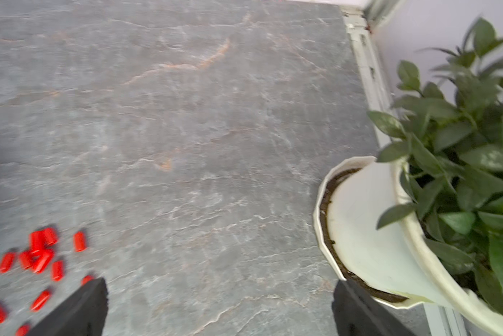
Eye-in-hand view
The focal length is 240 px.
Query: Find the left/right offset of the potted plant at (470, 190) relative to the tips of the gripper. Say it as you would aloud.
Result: Right: sixteen centimetres.
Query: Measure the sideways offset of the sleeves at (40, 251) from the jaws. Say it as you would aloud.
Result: Left: nineteen centimetres.
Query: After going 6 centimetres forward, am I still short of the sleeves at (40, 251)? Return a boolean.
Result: True
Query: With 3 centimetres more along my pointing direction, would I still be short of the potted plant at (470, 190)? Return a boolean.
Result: True
